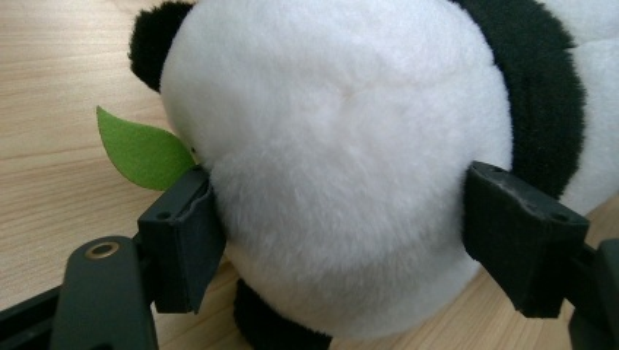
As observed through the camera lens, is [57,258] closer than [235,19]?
No

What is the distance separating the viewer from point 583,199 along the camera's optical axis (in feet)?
0.375

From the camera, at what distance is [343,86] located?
78 mm

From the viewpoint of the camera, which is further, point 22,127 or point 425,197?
point 22,127

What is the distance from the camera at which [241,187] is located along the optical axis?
0.272 feet

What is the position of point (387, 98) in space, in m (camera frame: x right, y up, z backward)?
(0.019, 0.019, -0.079)

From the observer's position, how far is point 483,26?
3.65 inches

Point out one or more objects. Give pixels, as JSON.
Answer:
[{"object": "felt leaf", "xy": [142, 152]}]

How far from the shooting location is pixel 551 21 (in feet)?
0.320

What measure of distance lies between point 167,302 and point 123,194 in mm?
86

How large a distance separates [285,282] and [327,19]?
0.068 m

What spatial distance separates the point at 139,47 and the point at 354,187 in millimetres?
89

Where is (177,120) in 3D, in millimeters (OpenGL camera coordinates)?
(-39, 16, -94)

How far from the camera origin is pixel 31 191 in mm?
126

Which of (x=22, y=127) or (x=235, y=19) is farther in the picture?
(x=22, y=127)

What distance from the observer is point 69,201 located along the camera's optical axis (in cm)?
12.9

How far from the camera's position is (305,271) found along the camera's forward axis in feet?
0.267

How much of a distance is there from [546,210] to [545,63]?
5.8 centimetres
